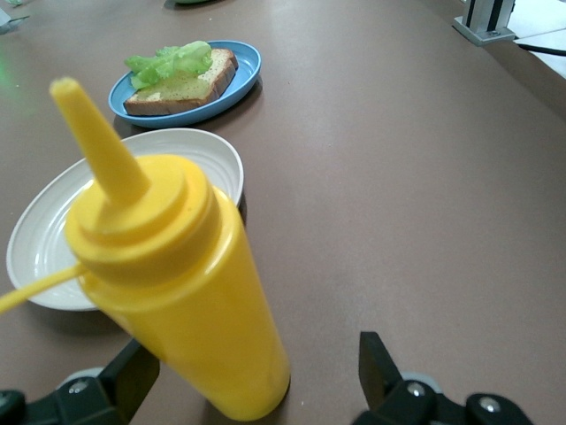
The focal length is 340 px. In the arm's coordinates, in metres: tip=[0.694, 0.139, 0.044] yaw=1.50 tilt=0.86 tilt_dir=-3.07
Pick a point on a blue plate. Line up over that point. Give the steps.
Blue plate: at (248, 57)
Spot straight below the gripper: (262, 338)
Error right in the picture ≈ -0.037 m
Error up in the picture ≈ 0.404 m
Picture right, in the arm's axes = (cos(yaw), sin(yaw)) = (cos(1.50), sin(1.50)) = (0.071, 0.997)
Picture up, in the arm's axes = (-sin(yaw), cos(yaw)) = (-0.997, 0.071)
Move = error right · picture right + error up · picture up = -0.037 · (0.071, 0.997) + 0.404 · (-0.997, 0.071) = (-0.405, -0.008) m
New position = tip + move = (0.694, 0.139) + (-0.405, -0.008) = (0.289, 0.131) m
Distance to move = √((-0.405)² + (-0.008)²) = 0.405 m
Lined up to begin with (within 0.02 m)? 0.405 ≥ 0.02, so no
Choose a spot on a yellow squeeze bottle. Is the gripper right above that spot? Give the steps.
Yellow squeeze bottle: at (157, 239)
Spot straight below the gripper: (262, 338)
Error right in the picture ≈ 0.000 m
Error up in the picture ≈ -0.018 m, after correcting for the viewing angle (in raw pixels, the point is above the landing spot)
Picture right, in the arm's axes = (cos(yaw), sin(yaw)) = (cos(1.50), sin(1.50)) = (0.071, 0.997)
Picture up, in the arm's axes = (-sin(yaw), cos(yaw)) = (-0.997, 0.071)
Move = error right · picture right + error up · picture up = 0.000 · (0.071, 0.997) + (-0.018) · (-0.997, 0.071) = (0.018, -0.001) m
New position = tip + move = (0.694, 0.139) + (0.018, -0.001) = (0.712, 0.138) m
Distance to move = √(0.018² + (-0.001)²) = 0.018 m
Lined up (within 0.02 m)? 0.018 < 0.02, so yes
